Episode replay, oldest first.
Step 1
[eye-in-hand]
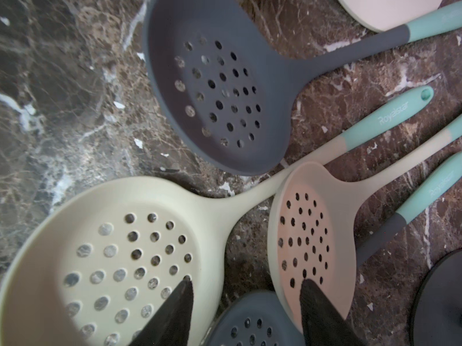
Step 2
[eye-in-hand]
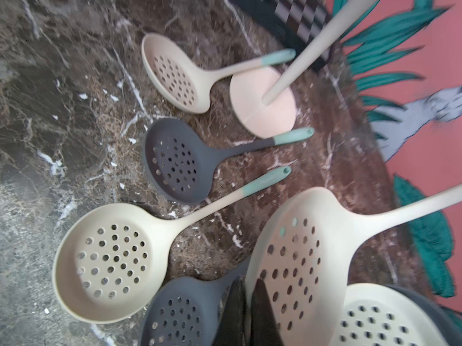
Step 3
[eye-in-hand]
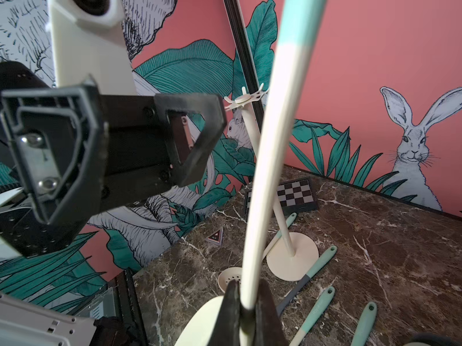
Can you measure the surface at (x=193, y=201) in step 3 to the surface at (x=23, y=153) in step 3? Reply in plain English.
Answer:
Straight-line distance, the surface at (x=193, y=201) in step 3 to the surface at (x=23, y=153) in step 3: 69.1 cm.
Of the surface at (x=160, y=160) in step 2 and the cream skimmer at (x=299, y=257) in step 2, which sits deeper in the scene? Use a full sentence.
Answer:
Of the pair the surface at (x=160, y=160) in step 2 and the cream skimmer at (x=299, y=257) in step 2, the one farther out is the surface at (x=160, y=160) in step 2.
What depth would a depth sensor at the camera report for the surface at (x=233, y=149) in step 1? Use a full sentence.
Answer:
Measured from the camera, the surface at (x=233, y=149) in step 1 is 11.9 cm away.
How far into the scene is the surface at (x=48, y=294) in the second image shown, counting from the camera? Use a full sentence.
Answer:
The surface at (x=48, y=294) in the second image shown is at a depth of 19.8 cm.
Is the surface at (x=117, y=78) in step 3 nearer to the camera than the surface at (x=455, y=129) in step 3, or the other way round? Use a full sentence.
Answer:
Of the surface at (x=455, y=129) in step 3 and the surface at (x=117, y=78) in step 3, the one in front from the camera's view is the surface at (x=117, y=78) in step 3.
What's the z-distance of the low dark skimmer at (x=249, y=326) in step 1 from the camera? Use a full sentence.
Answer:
The camera depth at the low dark skimmer at (x=249, y=326) in step 1 is 13.7 cm.
